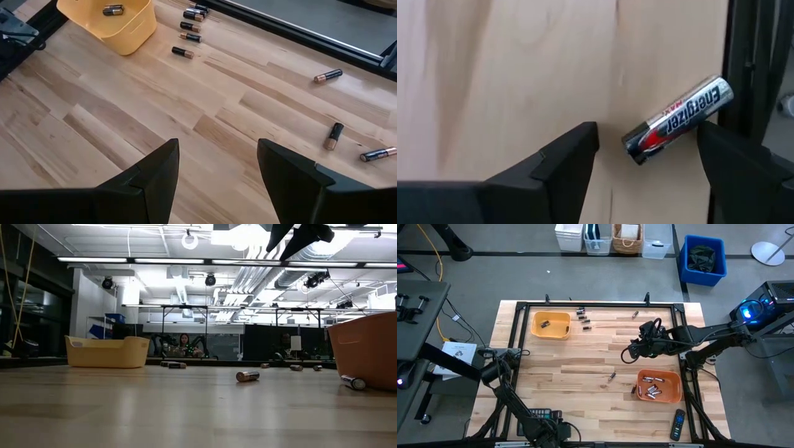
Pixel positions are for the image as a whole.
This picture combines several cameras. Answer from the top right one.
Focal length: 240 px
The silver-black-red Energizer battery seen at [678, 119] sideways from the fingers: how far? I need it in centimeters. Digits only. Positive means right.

1.1

